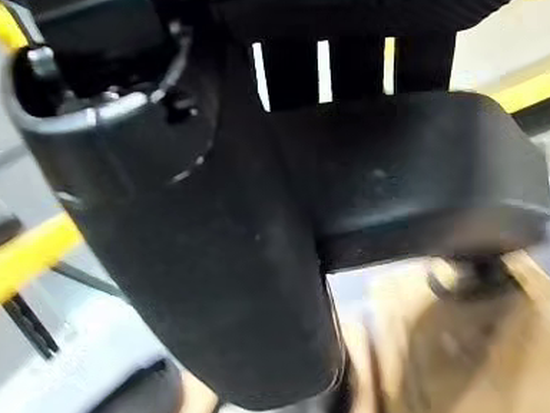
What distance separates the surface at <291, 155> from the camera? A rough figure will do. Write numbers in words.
nine centimetres

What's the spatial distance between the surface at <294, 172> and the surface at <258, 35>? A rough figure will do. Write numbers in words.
three centimetres

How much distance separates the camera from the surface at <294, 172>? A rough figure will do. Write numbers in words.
nine centimetres

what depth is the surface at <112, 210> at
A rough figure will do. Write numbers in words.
six centimetres

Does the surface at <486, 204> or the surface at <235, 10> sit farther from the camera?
the surface at <486, 204>

